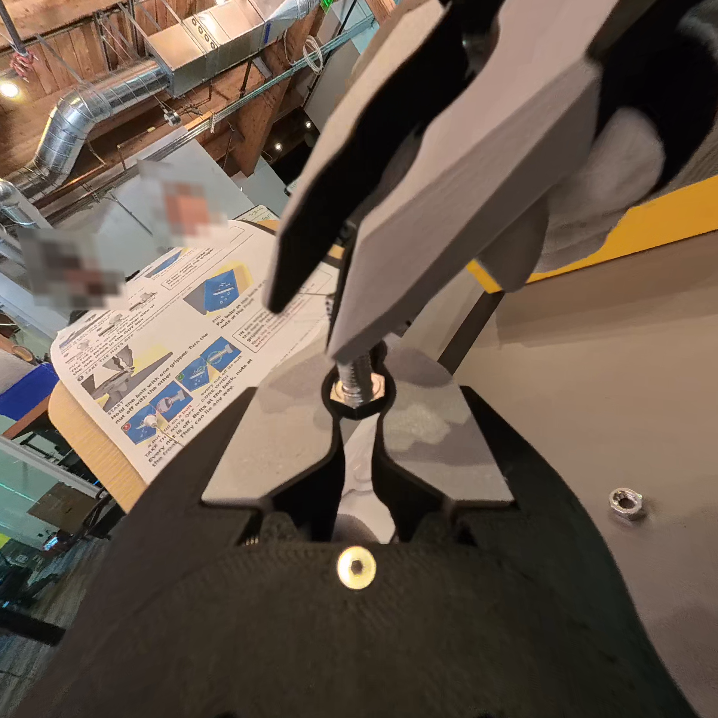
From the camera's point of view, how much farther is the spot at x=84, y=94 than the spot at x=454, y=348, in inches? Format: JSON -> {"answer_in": 71.2}
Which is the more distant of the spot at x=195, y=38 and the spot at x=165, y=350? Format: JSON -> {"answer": "spot at x=195, y=38"}
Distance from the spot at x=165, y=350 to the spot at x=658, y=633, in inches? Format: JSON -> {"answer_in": 16.7}
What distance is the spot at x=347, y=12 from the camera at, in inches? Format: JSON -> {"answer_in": 185.4}
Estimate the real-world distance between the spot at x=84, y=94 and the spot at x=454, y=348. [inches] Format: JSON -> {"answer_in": 136.3}
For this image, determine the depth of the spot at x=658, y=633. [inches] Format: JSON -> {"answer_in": 6.0}
